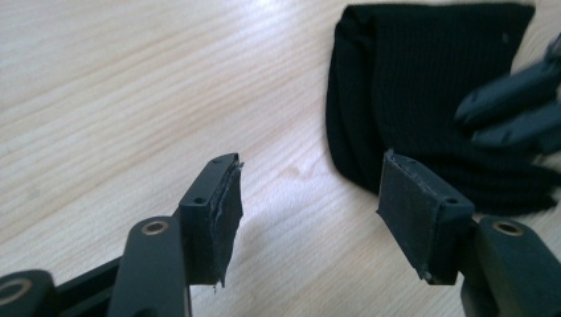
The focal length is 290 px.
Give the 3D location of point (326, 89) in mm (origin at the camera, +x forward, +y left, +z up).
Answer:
(172, -28, 41)

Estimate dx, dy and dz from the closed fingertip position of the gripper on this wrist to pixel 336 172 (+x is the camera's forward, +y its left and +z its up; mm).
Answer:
(35, -19, -1)

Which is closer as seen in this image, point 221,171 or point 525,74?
point 221,171

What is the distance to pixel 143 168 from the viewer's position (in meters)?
0.145

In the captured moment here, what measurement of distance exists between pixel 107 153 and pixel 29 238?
49mm

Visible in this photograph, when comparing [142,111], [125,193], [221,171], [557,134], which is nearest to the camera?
[221,171]

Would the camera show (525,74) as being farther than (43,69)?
No

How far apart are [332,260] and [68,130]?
0.502 ft

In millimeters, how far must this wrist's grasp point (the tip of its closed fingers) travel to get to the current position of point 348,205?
40

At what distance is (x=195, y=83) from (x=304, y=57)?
7.1 cm

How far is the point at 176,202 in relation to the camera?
0.138 meters

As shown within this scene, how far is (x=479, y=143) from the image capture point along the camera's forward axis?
4.44 inches

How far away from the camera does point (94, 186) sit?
0.140m

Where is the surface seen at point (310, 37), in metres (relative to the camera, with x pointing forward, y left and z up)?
(0.191, -0.021, 0.081)

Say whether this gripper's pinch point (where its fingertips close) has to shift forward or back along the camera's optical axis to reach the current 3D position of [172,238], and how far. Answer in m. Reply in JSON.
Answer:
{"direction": "back", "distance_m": 0.054}

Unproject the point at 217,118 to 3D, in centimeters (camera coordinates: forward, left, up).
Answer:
(16.0, 3.4, 2.2)

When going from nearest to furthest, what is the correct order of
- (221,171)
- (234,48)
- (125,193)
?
(221,171), (125,193), (234,48)

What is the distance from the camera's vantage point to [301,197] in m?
0.141

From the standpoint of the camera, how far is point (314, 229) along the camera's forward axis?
0.440 feet

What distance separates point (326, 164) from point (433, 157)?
0.174 feet

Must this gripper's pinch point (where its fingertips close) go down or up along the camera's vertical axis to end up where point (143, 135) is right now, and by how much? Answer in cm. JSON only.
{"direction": "up", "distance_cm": 1.9}

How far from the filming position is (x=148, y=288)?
0.047 meters

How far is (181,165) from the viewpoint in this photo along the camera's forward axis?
0.146m

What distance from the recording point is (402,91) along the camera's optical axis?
131 millimetres

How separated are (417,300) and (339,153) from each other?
0.074 metres

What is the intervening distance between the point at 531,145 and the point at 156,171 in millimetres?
166
